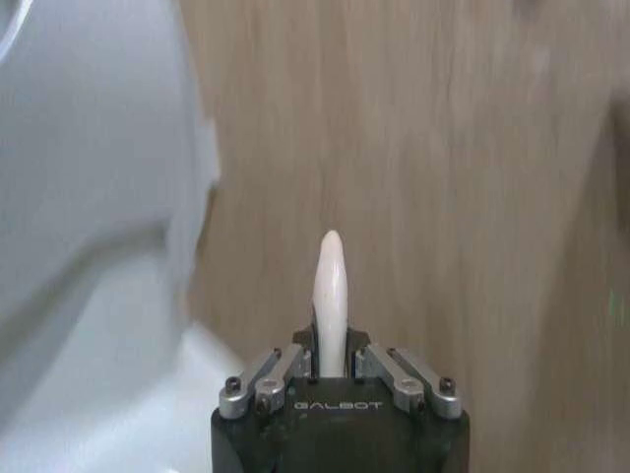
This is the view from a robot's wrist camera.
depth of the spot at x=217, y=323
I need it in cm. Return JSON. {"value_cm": 53.6}
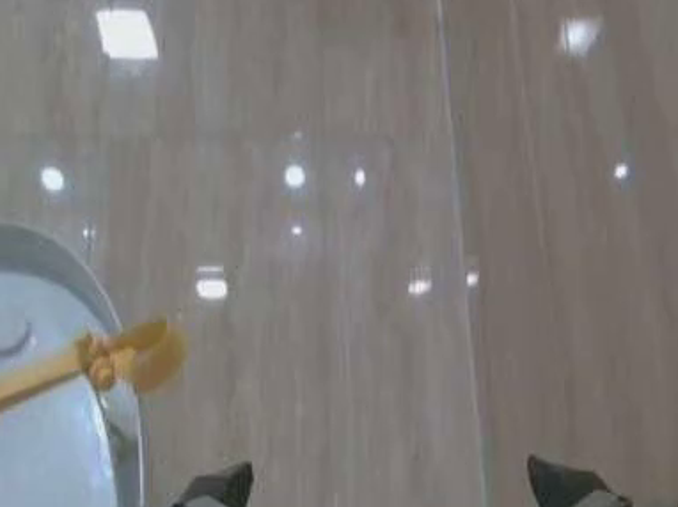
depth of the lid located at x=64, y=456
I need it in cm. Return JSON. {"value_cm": 35.6}
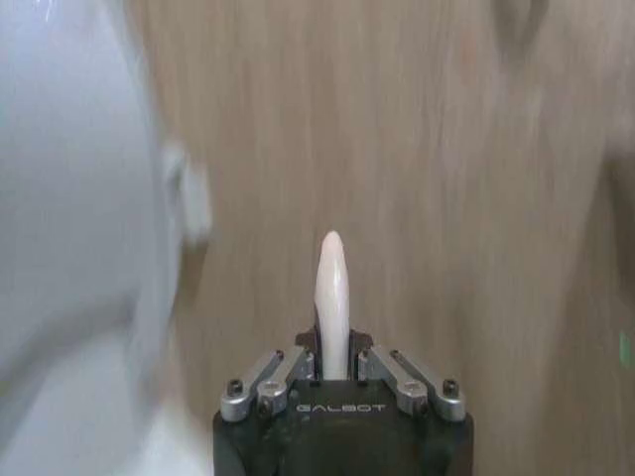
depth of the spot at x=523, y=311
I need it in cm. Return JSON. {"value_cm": 35.3}
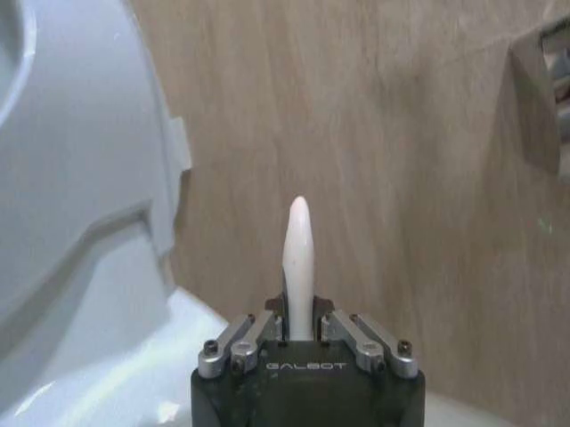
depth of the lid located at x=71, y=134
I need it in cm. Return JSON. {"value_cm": 21.0}
